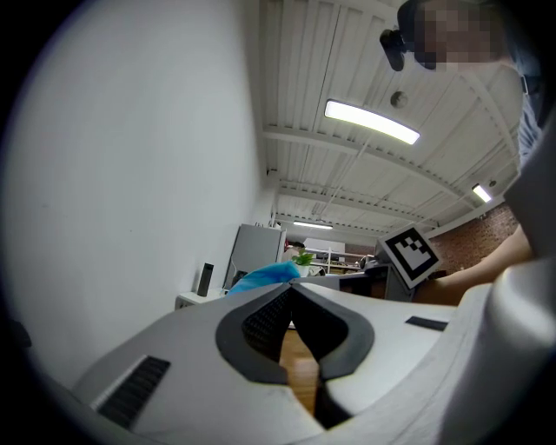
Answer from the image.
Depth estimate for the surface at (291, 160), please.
218.7 cm
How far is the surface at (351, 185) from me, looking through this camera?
248.7 cm
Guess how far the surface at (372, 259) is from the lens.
16.7 cm
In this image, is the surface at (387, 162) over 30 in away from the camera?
Yes
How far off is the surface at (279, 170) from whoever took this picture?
247.2 cm
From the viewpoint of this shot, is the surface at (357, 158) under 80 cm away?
No
